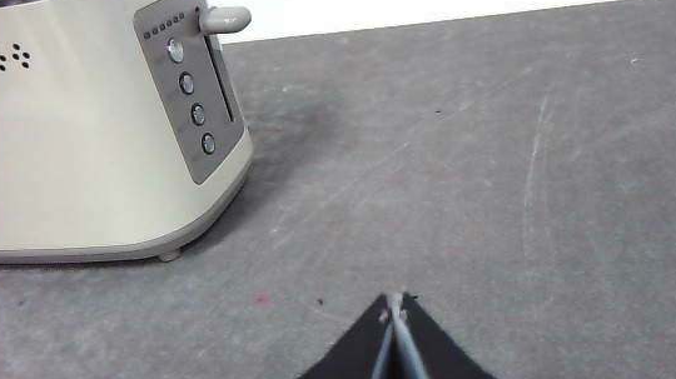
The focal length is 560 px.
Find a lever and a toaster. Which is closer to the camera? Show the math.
Lever: at (218, 20), depth ~ 35.3 cm
Toaster: at (118, 139), depth ~ 31.7 cm
Depths: 31.7 < 35.3
Closer to the camera: toaster
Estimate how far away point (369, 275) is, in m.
0.332
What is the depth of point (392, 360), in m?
0.113
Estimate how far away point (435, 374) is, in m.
0.091
